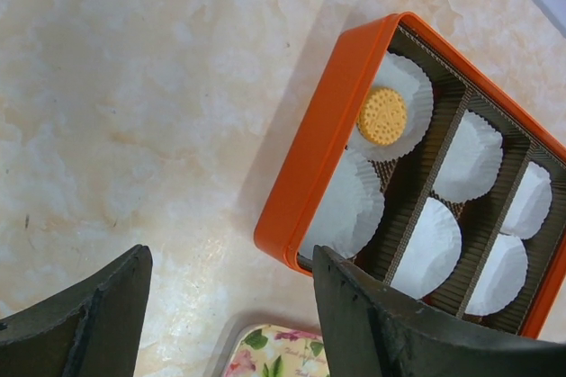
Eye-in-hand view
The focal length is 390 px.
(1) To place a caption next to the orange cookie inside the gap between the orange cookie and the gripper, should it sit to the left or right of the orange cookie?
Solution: left
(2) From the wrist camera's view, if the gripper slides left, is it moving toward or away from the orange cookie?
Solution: away from
